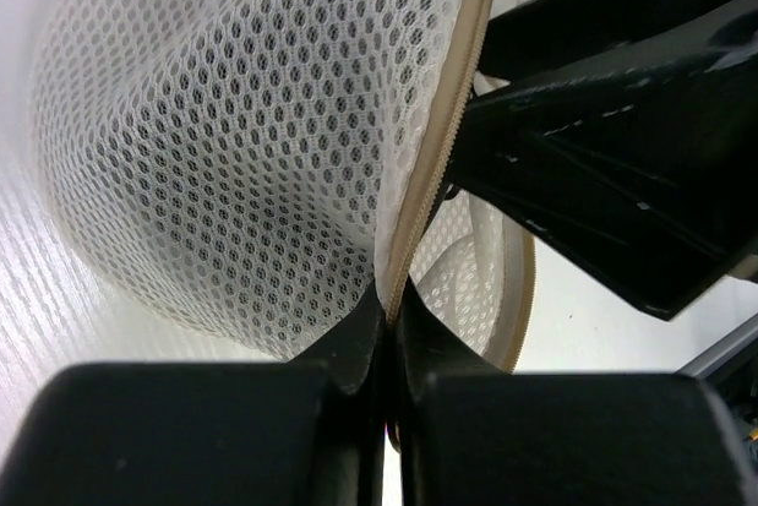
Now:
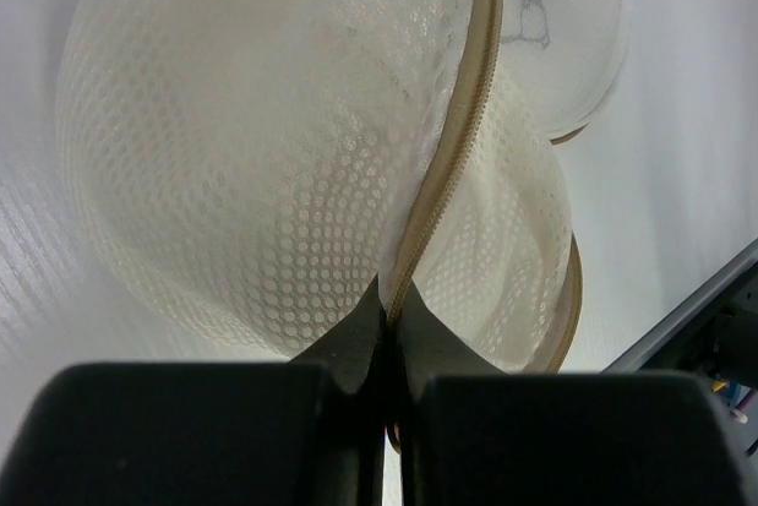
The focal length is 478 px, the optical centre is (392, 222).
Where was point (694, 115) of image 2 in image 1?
hidden
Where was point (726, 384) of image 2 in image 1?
out of view
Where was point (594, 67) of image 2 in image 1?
hidden
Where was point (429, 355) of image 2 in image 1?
on the gripper
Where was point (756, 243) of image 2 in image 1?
out of view
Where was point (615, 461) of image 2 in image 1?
on the gripper
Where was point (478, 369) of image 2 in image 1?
on the gripper
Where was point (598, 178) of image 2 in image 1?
hidden
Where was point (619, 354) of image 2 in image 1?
hidden
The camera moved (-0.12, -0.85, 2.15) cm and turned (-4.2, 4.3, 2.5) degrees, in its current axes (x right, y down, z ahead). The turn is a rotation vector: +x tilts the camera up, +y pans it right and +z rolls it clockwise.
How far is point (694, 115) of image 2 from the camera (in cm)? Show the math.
In image 1: hidden, so can't triangulate
Estimated depth ≈ 35.5 cm
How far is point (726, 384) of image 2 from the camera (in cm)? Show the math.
In image 1: out of view, so can't triangulate
Estimated depth ≈ 42.7 cm
